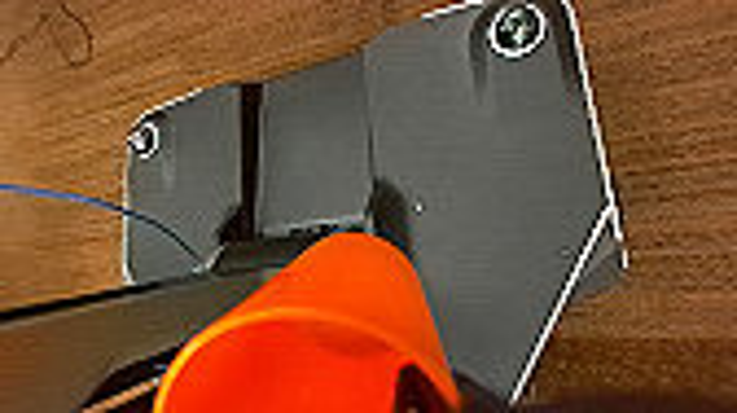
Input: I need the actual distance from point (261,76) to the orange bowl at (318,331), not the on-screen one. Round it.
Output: 72 centimetres
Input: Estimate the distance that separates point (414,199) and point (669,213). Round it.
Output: 38 centimetres
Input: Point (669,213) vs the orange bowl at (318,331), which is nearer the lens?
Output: the orange bowl at (318,331)
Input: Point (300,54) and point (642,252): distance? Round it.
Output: 67 centimetres
